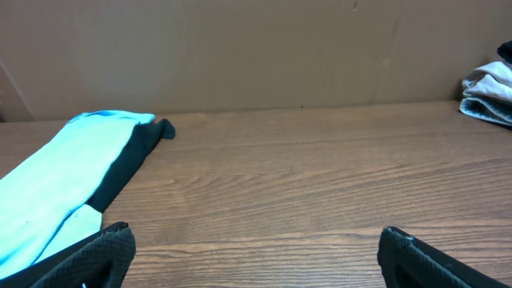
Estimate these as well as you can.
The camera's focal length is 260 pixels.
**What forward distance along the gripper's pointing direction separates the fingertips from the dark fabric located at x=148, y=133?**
Still 37.0cm.

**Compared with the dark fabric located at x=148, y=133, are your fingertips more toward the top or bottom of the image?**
The fingertips are closer to the bottom edge than the dark fabric located at x=148, y=133.

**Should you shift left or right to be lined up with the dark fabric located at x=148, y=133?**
left

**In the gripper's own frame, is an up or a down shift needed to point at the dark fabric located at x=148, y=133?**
The gripper should go down.

